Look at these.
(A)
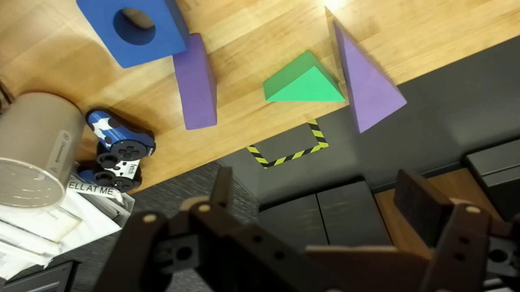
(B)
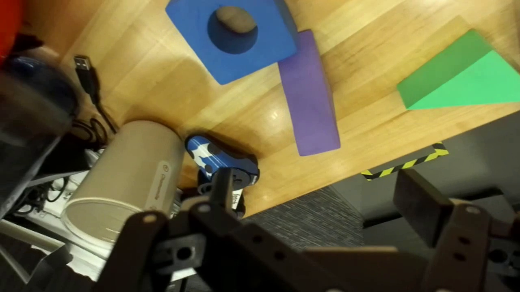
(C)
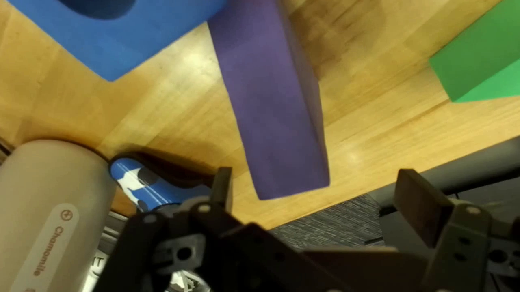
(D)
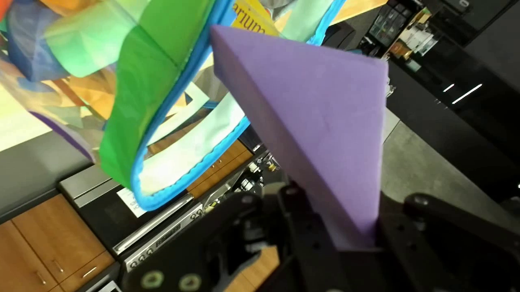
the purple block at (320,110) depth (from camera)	5 in
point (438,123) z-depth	228 in
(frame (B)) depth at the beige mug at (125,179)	11 in
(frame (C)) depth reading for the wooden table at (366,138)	8 in
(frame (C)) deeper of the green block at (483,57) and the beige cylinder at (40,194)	The beige cylinder
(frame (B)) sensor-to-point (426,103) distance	10 in
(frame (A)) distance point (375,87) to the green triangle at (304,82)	4 in
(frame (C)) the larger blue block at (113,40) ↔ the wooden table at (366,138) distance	7 in
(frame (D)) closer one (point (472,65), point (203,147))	Point (203,147)
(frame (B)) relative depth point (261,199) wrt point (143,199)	7 in
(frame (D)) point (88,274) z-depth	82 in
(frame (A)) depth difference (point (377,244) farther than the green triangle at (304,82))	68 in
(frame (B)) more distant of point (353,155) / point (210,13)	Point (353,155)
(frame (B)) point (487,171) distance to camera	63 in
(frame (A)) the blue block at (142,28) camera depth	13 in
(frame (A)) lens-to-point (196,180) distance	83 in
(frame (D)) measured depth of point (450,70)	217 in
